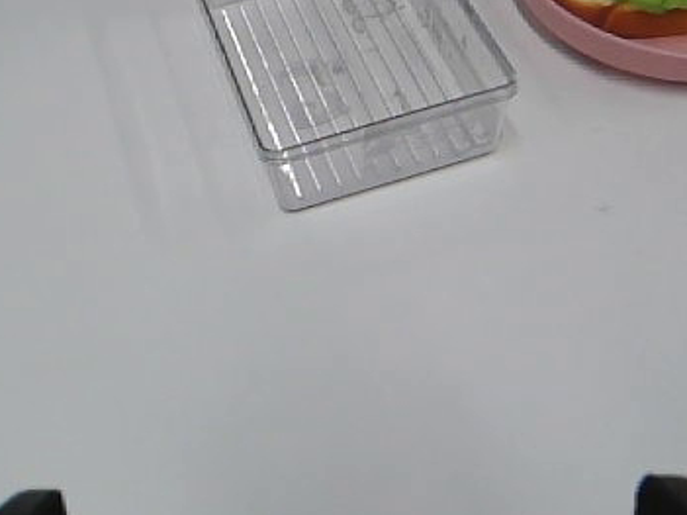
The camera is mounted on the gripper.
pixel [664, 318] range from camera - 44.7 centimetres
est. distance pixel [664, 318] to pixel [595, 373] - 4.5 centimetres
range to pixel [517, 314] - 45.3 centimetres
pixel [437, 200] depth from viewpoint - 49.8 centimetres
pixel [449, 173] depth estimate - 50.9 centimetres
